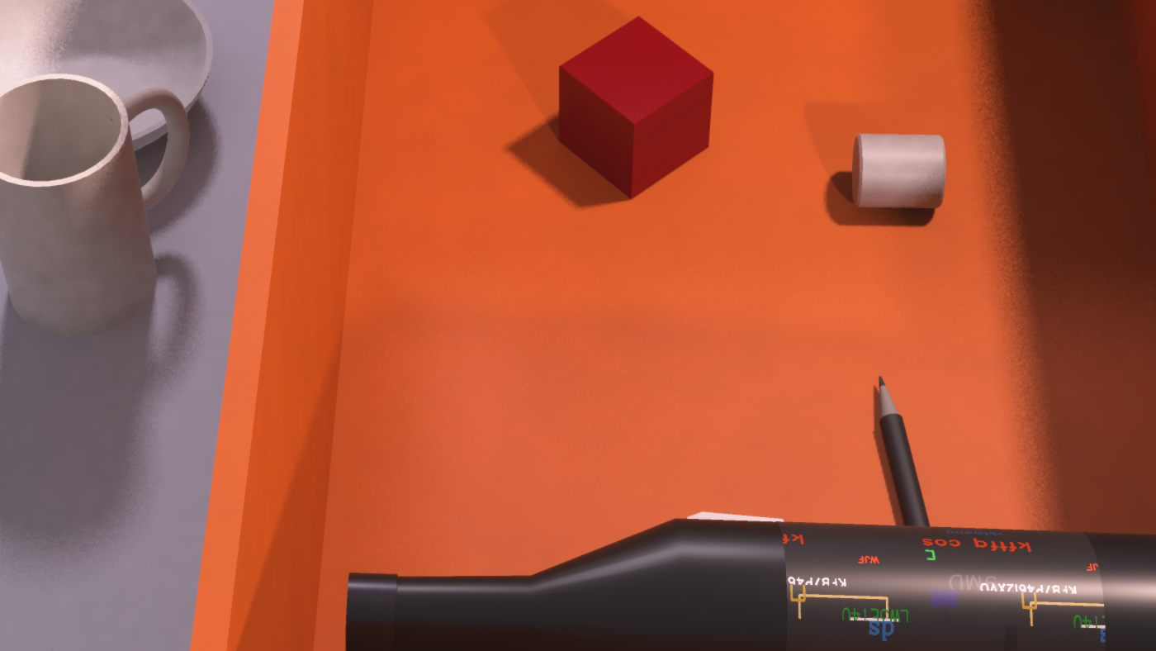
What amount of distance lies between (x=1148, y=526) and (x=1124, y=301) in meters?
0.125

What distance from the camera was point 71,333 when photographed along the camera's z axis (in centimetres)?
112.2

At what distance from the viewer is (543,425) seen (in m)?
1.091

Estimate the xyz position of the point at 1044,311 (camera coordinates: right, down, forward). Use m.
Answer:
(0.213, -0.007, 1.136)

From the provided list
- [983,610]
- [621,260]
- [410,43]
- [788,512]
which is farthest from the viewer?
[410,43]

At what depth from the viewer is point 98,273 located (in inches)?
43.19

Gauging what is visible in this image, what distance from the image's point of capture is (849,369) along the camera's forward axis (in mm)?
1113

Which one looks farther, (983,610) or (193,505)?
(193,505)

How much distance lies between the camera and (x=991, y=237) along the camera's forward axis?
116.4 centimetres

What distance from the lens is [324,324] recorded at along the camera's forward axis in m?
1.044

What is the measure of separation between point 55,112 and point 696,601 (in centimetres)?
41.7

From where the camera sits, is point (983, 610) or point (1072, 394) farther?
point (1072, 394)

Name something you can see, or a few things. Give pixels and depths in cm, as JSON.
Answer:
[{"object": "mug", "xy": [85, 218], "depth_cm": 106.9}, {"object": "block", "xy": [635, 106], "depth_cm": 114.4}]

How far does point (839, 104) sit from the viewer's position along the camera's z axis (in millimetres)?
1218

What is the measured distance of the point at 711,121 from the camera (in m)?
1.210

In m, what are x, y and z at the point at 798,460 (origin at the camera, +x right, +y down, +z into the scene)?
(0.096, 0.059, 1.080)

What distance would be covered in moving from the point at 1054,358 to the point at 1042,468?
62mm

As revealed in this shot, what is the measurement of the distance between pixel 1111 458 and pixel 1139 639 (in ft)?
0.771
